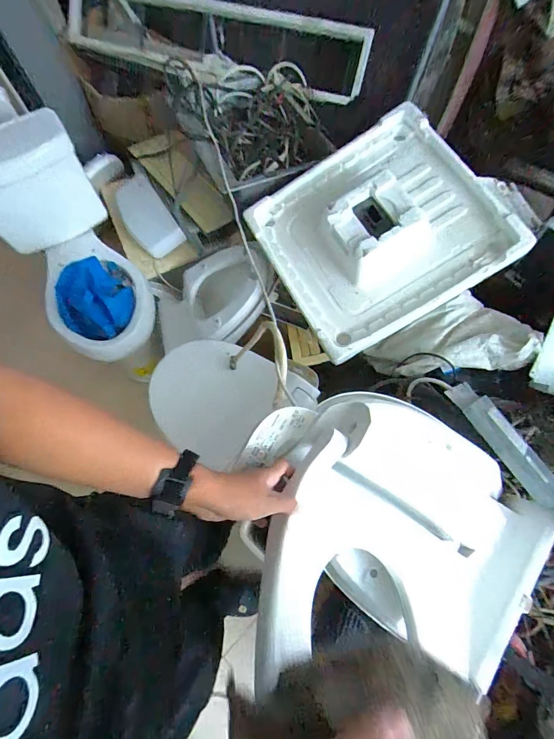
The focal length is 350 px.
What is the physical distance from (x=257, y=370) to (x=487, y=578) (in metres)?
0.741

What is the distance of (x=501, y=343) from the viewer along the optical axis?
3.150ft

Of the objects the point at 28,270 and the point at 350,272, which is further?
the point at 28,270

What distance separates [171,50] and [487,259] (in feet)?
5.450

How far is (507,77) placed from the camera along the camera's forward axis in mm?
1349

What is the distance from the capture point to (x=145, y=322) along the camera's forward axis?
149.3 centimetres

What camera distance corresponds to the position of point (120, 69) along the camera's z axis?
1.664 metres

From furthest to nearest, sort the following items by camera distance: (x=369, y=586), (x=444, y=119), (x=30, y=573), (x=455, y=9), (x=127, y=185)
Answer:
(x=127, y=185)
(x=444, y=119)
(x=455, y=9)
(x=369, y=586)
(x=30, y=573)

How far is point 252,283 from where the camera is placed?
4.284 ft

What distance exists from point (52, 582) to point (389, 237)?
100.0 cm

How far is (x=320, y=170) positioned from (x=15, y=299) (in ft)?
3.857

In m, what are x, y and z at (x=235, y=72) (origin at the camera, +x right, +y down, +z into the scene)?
(-0.164, -1.178, 1.403)

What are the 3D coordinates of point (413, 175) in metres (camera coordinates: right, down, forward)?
(0.416, -0.593, 1.083)

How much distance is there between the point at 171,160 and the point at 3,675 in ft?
5.676

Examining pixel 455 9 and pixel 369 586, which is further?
pixel 455 9

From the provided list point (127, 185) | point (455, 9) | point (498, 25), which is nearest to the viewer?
point (455, 9)

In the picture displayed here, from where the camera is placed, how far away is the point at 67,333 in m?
1.294

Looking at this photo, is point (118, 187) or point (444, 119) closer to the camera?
point (444, 119)

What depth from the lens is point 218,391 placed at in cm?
109.1

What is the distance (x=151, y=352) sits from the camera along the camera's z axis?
4.722 feet

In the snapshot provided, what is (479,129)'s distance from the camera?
5.168 ft

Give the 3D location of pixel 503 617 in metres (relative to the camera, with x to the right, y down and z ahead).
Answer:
(0.421, 0.461, 0.659)

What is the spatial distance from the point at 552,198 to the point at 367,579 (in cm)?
197.0
